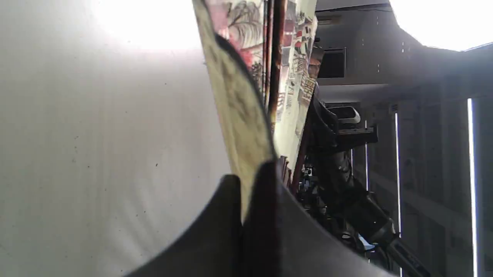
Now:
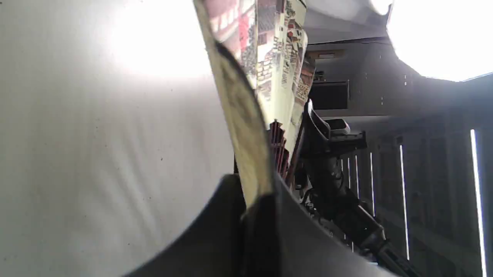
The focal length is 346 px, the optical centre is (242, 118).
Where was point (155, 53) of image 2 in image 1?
[144, 43]
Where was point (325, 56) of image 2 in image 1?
[322, 22]
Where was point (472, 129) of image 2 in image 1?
[469, 98]
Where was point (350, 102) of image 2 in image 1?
[346, 71]
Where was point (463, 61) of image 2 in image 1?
[466, 30]
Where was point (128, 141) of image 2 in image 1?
[115, 154]
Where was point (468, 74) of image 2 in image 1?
[470, 43]
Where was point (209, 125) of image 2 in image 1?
[207, 114]
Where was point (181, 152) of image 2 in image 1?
[178, 150]
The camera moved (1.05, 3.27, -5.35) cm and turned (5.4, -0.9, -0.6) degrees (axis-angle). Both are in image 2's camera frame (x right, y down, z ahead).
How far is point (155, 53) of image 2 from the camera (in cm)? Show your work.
Same point in image 1: (144, 43)
Lens distortion: small
Corrected for the turn = (144, 43) rotated by (-5.4, 0.9, 0.6) degrees = (152, 76)
Disparity in y = 76 - 53 = 23 px
Pixels from centre = 76 - 118 = -42 px
Depth = (focal length * move down - pixels from centre * move ahead) / disparity = (346 * 3.27 - (-42) * (-5.35)) / 23 = (1131.42 - 224.7) / 23 = 906.72 / 23 = 39.4 cm
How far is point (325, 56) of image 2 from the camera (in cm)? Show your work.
Same point in image 1: (322, 22)
Lens distortion: small
Corrected for the turn = (322, 22) rotated by (-5.4, 0.9, 0.6) degrees = (327, 57)
Disparity in x = 327 - 325 = 2 px, too small to triangulate
Estimated depth ≈ 609.9 cm
